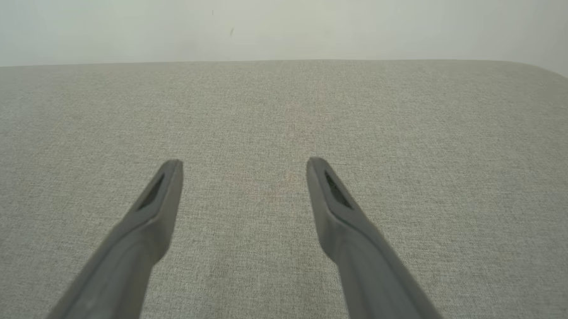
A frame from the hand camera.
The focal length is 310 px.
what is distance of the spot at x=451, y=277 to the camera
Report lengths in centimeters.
19.2
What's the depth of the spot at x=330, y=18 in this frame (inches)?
22.4
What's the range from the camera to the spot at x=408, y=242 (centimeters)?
20.8
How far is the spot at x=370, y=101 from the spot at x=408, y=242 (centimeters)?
17.5
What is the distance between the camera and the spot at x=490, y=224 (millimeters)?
219
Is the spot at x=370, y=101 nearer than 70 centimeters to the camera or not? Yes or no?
Yes.
